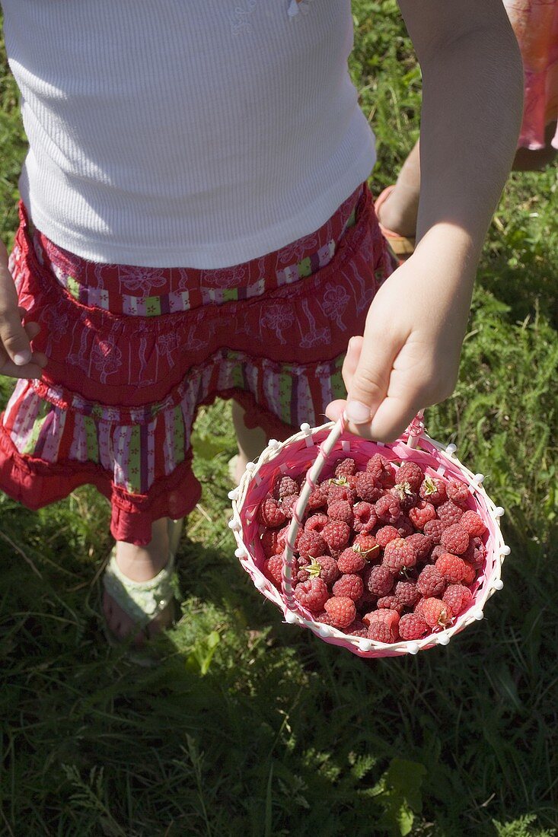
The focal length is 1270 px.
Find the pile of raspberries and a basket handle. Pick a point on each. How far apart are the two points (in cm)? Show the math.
Pile of raspberries: pixel (377, 549), depth ≈ 75.4 cm
Basket handle: pixel (311, 485), depth ≈ 65.8 cm
Gap across the image ≈ 6.0 cm
Depth gap = 75.4 − 65.8 = 9.6 cm
Total distance = √(gap across the image² + depth gap²) = √(6.0² + 9.6²) = 11.3 cm
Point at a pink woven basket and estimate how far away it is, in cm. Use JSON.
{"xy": [322, 466], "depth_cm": 68.6}
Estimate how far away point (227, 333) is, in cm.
79.2
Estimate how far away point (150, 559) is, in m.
0.94
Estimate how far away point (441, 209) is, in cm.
64.1
